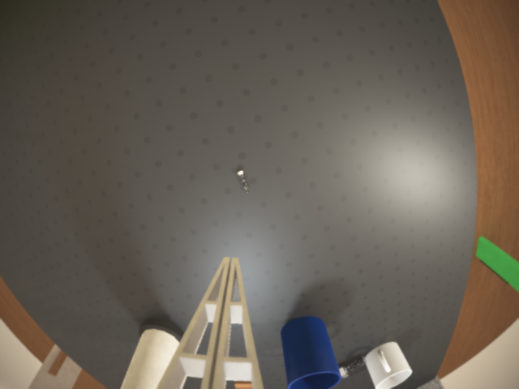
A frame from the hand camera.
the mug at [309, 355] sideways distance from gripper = Right 0.086 m.
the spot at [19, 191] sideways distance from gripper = Left 0.412 m.
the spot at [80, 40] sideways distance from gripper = Left 0.224 m.
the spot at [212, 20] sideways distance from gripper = Left 0.039 m.
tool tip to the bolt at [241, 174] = 0.178 m.
